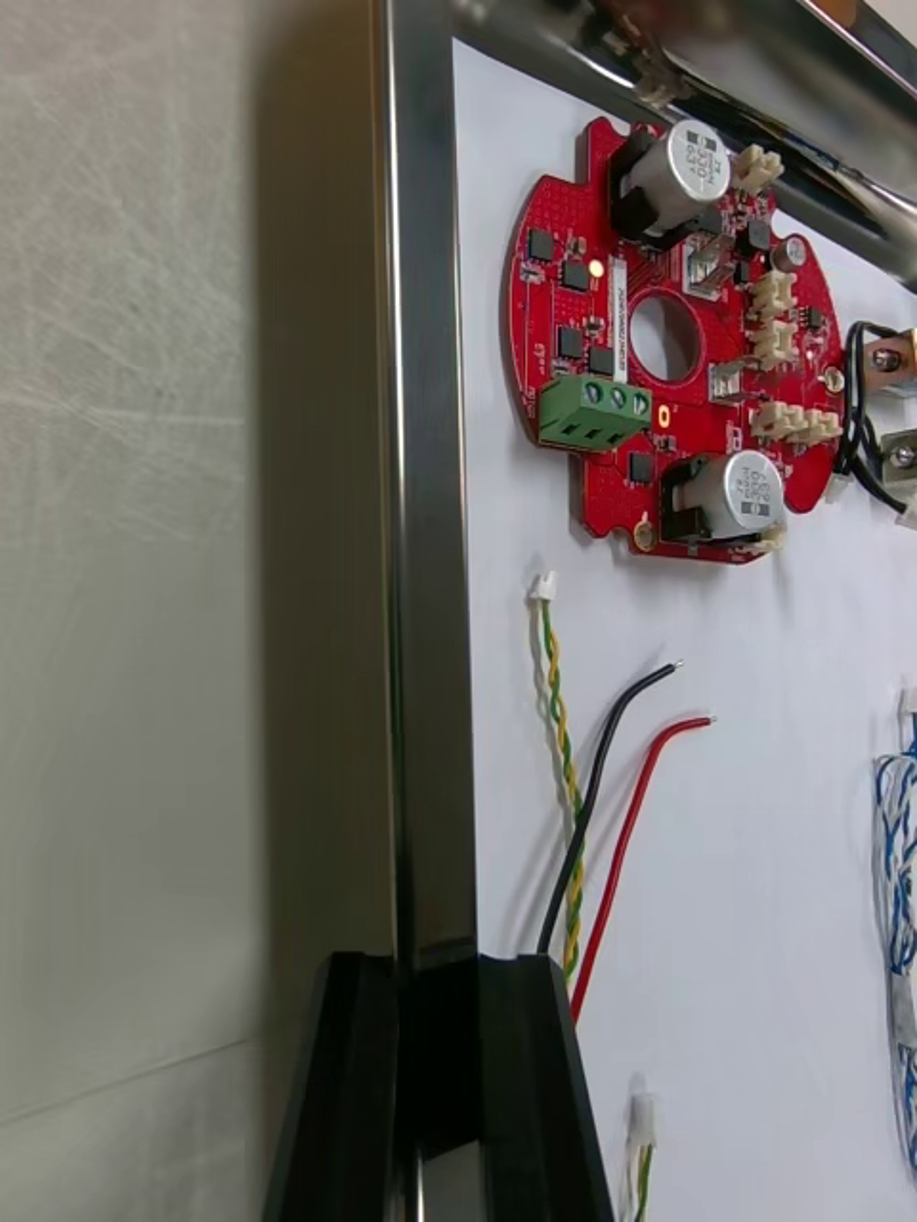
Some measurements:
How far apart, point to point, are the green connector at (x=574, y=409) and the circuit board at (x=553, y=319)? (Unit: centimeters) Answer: Taking depth into account, the green connector at (x=574, y=409) and the circuit board at (x=553, y=319) are 2.5 cm apart.
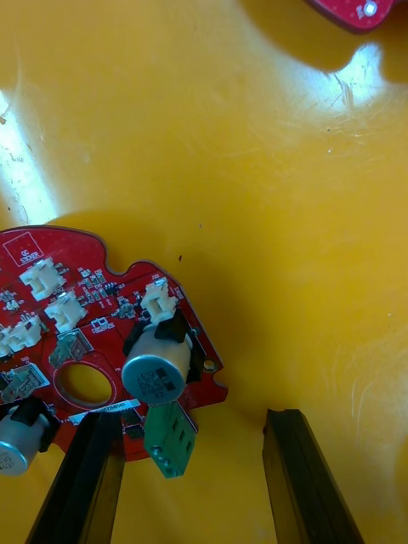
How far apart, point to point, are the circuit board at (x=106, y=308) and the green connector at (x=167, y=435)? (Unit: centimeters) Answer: Taking depth into account, the circuit board at (x=106, y=308) and the green connector at (x=167, y=435) are 4.2 cm apart.
